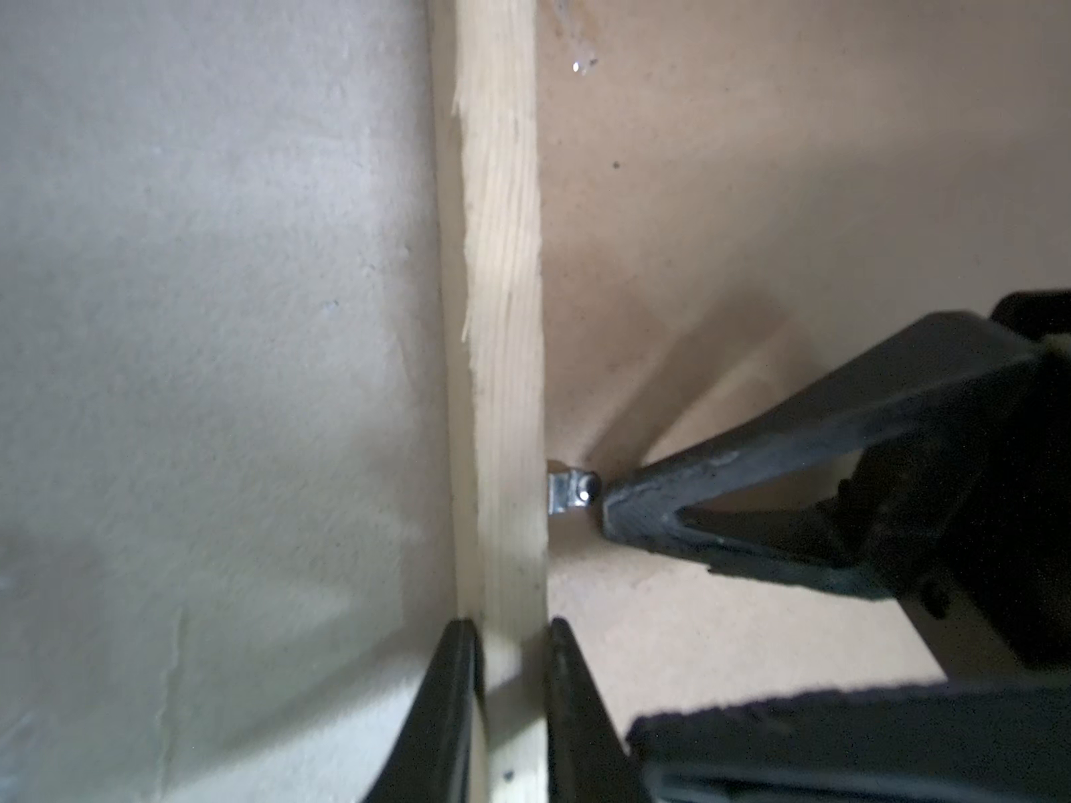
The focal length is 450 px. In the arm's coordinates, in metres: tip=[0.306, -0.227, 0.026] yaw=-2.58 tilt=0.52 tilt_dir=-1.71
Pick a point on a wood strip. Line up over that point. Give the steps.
Wood strip: pixel (480, 31)
Where the gripper would land: (485, 615)
Error right in the image ~ -0.007 m
Error up in the image ~ 0.106 m
Image right, in the arm's axes = (cos(yaw), sin(yaw)) = (cos(-2.58), sin(-2.58)) = (-0.846, -0.533)
Image up, in the arm's axes = (-sin(yaw), cos(yaw)) = (0.533, -0.846)
Move = error right * image right + error up * image up = -0.007 * (-0.846, -0.533) + 0.106 * (0.533, -0.846) = (0.062, -0.086) m
Goal = tip + move = (0.306, -0.227) + (0.062, -0.086) = (0.368, -0.313) m
Distance to move = sqrt(0.062**2 + (-0.086)**2) = 0.106 m
Lined up to begin with (within 0.02 m)? 0.106 >= 0.02, so no
